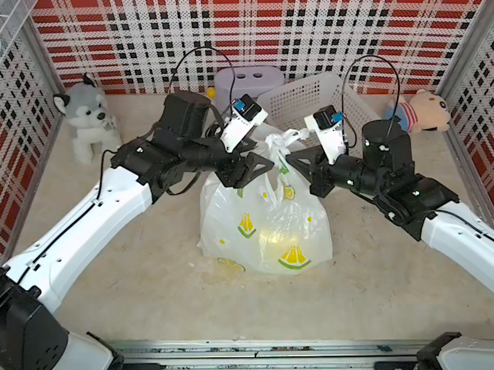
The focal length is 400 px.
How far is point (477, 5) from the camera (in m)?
1.04
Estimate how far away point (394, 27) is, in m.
1.11
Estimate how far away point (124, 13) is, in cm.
105.5
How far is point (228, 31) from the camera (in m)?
1.11
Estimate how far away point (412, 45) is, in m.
1.15
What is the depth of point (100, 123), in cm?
98.6
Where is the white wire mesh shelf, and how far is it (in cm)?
(7, 1), 91.8 cm
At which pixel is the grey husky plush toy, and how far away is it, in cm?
(95, 128), 100.9 cm
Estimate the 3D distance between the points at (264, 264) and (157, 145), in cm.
39.0
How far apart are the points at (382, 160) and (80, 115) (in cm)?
70.1
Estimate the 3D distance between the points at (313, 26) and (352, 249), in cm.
59.6
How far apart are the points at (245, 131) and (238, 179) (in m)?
0.08
